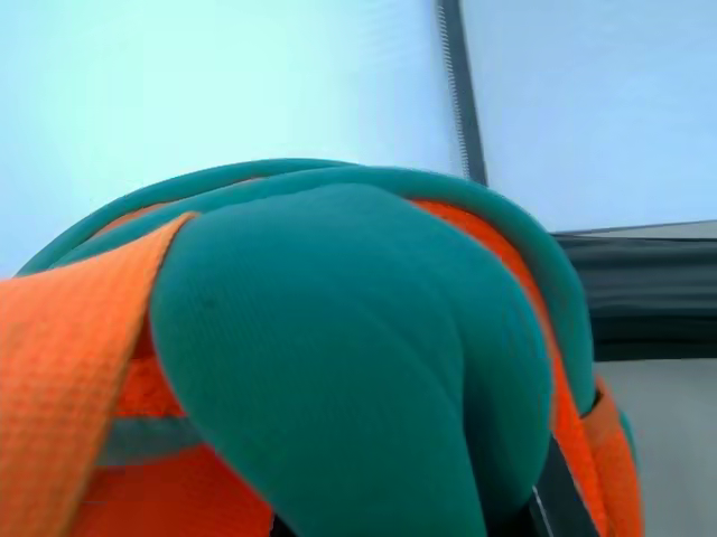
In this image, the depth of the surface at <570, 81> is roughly 61.7 centimetres.
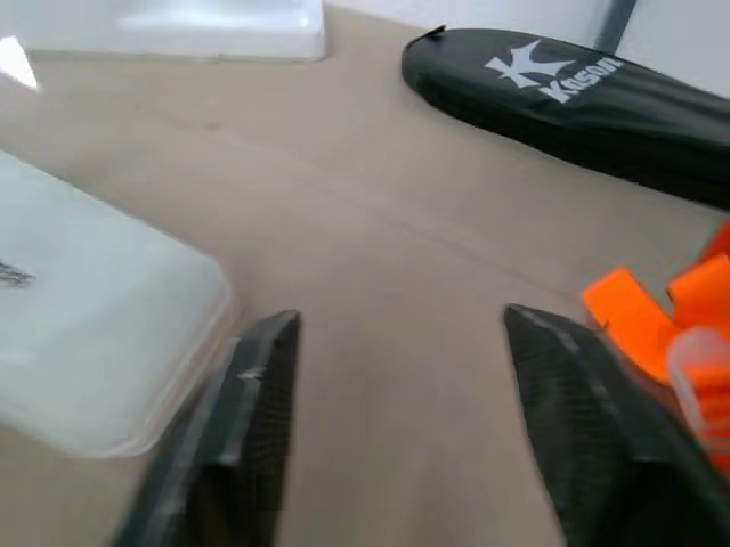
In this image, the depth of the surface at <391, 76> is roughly 44.0 centimetres.
